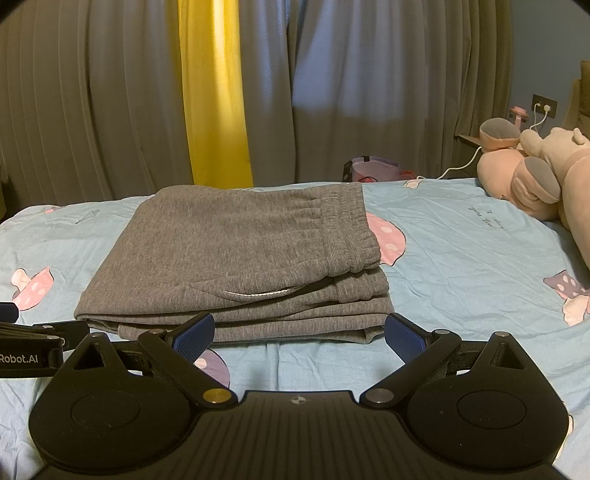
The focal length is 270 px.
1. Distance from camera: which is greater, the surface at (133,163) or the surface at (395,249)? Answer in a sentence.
The more distant is the surface at (133,163).
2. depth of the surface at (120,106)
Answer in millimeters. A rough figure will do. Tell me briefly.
Around 850 mm.
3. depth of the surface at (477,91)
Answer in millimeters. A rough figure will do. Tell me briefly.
About 1027 mm.
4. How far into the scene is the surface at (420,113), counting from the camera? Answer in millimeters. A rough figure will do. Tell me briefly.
About 1121 mm.
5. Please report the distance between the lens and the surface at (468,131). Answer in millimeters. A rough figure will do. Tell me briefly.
Approximately 1147 mm.
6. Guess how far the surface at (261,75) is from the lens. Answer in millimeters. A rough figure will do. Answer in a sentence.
That's 919 mm.
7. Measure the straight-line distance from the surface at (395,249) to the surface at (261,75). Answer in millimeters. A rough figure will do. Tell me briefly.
Roughly 927 mm in a straight line.
